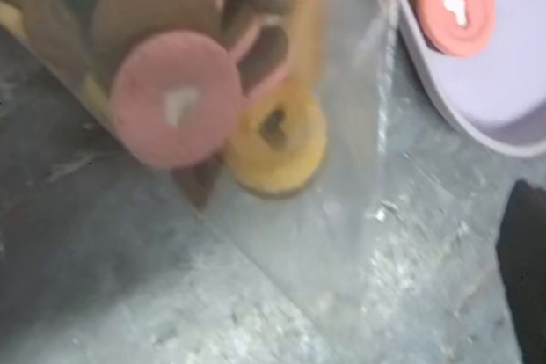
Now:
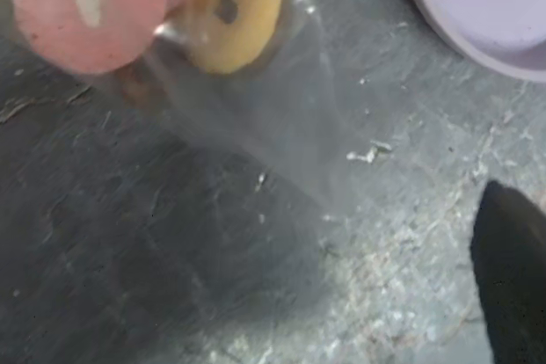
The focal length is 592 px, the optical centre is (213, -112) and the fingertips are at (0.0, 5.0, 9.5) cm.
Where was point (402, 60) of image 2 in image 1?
[405, 131]
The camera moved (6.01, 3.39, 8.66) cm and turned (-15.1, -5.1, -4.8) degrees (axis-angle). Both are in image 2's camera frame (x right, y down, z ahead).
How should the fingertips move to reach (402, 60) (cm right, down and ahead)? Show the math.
Same point in image 1: (405, 131)
Lens distortion: small, but non-square pixels can throw off triangulation
Depth by eye ≈ 16.5 cm
Right of the camera ≈ 5.3 cm
Down from the camera ≈ 4.5 cm
Offset = (right, down, depth) − fingertips = (5.3, 4.5, 16.5) − (0.0, 5.0, 9.5) = (5.3, -0.5, 7.0) cm
If I closed now, would that point be between the fingertips? no
